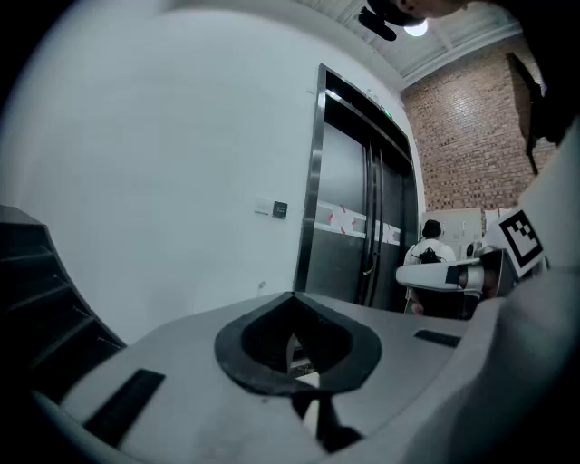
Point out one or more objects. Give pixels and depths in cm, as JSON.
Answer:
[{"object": "lift doors", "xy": [349, 227], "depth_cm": 127.8}]

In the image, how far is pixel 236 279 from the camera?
2.227 ft

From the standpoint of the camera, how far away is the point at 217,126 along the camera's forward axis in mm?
634

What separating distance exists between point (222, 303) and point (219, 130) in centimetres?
97.2

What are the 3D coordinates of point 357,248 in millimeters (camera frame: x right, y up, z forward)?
(696, -192, 1321)

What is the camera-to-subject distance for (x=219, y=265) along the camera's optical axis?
64.4cm

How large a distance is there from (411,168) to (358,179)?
147.0 centimetres

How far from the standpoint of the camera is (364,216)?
1384 mm

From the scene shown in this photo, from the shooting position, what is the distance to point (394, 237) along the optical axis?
1.689 meters

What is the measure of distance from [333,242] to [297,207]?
1.787 ft

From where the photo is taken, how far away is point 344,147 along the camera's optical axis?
129.4 cm

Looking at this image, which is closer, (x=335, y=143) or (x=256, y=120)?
(x=256, y=120)

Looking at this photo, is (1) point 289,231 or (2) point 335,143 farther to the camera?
(2) point 335,143

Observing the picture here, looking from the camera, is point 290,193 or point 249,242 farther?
point 290,193

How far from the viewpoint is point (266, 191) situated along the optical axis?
30.18 inches

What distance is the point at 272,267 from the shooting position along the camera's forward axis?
2.514 feet

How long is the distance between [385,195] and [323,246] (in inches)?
49.31

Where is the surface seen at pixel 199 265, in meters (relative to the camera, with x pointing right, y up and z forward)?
(-0.450, -0.175, 0.600)
